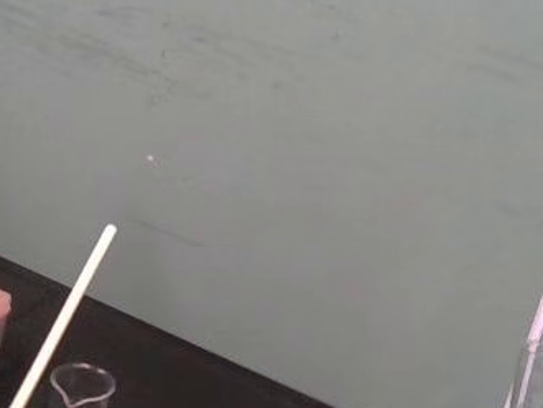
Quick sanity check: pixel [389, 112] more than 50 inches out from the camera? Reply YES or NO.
NO
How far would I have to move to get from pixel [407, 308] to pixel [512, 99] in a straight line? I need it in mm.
258 millimeters or so.
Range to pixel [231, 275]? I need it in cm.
It's 83.6 centimeters away.
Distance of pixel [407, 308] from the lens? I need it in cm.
78.5 centimeters from the camera.
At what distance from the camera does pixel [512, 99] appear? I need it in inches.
Depth: 28.2 inches.
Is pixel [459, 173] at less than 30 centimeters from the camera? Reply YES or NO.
NO
